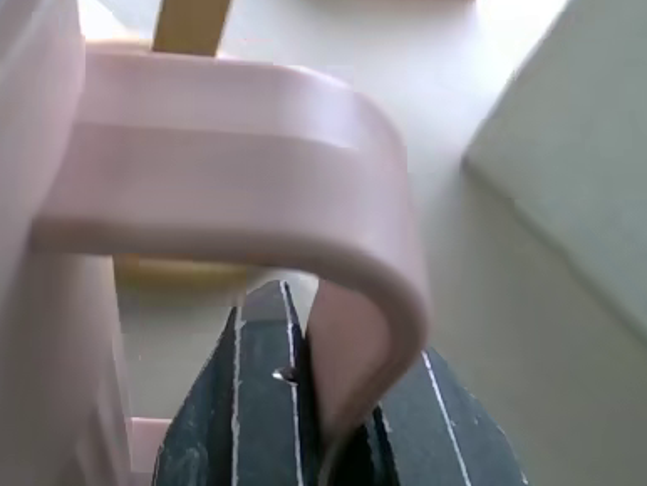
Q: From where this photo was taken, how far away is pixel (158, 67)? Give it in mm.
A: 63 millimetres, roughly.
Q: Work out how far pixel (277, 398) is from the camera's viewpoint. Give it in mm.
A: 67 millimetres from the camera.
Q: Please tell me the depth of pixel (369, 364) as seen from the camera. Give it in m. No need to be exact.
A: Close to 0.06 metres.
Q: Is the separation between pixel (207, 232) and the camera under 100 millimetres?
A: yes
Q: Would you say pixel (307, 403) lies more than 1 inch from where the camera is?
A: yes
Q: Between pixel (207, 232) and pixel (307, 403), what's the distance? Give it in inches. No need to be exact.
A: Somewhere around 1 inch.
